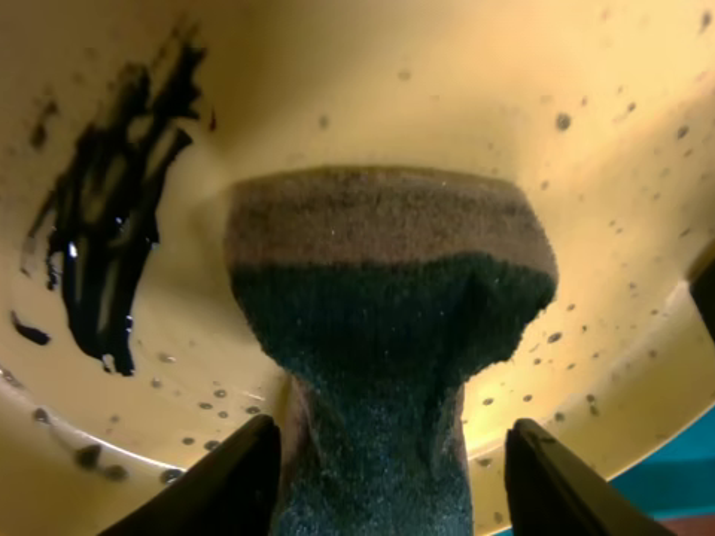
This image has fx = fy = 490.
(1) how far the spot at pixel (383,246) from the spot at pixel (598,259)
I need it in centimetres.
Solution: 6.2 cm
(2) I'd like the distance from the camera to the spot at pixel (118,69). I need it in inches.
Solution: 2.9 in
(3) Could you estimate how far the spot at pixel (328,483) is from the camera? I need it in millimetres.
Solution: 92 mm
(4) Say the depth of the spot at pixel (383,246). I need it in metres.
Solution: 0.070 m
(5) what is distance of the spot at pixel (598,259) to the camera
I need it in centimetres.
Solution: 10.5 cm
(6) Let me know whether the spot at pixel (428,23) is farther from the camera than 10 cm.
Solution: No
